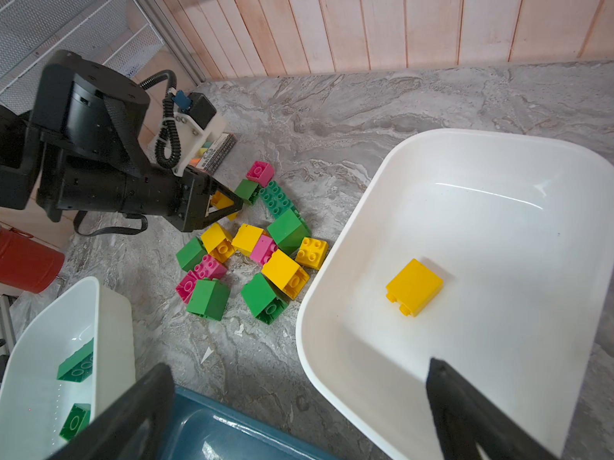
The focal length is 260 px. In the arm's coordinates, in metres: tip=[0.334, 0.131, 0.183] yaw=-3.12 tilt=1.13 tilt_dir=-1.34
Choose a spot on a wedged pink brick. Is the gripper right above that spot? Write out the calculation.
Wedged pink brick: at (264, 248)
Spot straight below the gripper: (368, 400)
Gap right in the image ≈ -0.099 m
Gap up in the image ≈ 0.151 m
Image right, in the arm's axes = (cos(yaw), sin(yaw)) = (cos(-3.12), sin(-3.12)) = (-1.000, -0.022)
Image up, in the arm's axes = (-sin(yaw), cos(yaw)) = (0.022, -1.000)
Move = gap right * image right + gap up * image up = -0.099 * (-1.000, -0.022) + 0.151 * (0.022, -1.000) = (0.102, -0.149) m
New position = tip + move = (0.334, 0.131) + (0.102, -0.149) = (0.436, -0.018) m
Distance to move = sqrt(0.102^2 + (-0.149)^2) = 0.181 m
Lined up (within 0.02 m)? 0.181 >= 0.02, so no
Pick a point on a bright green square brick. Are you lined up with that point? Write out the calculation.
Bright green square brick: at (266, 303)
Spot straight below the gripper: (368, 400)
Gap right in the image ≈ -0.092 m
Gap up in the image ≈ 0.086 m
Image right, in the arm's axes = (cos(yaw), sin(yaw)) = (cos(-3.12), sin(-3.12)) = (-1.000, -0.022)
Image up, in the arm's axes = (-sin(yaw), cos(yaw)) = (0.022, -1.000)
Move = gap right * image right + gap up * image up = -0.092 * (-1.000, -0.022) + 0.086 * (0.022, -1.000) = (0.094, -0.084) m
New position = tip + move = (0.334, 0.131) + (0.094, -0.084) = (0.428, 0.047) m
Distance to move = sqrt(0.094^2 + (-0.084)^2) = 0.126 m
Lined up (within 0.02 m)? 0.126 >= 0.02, so no
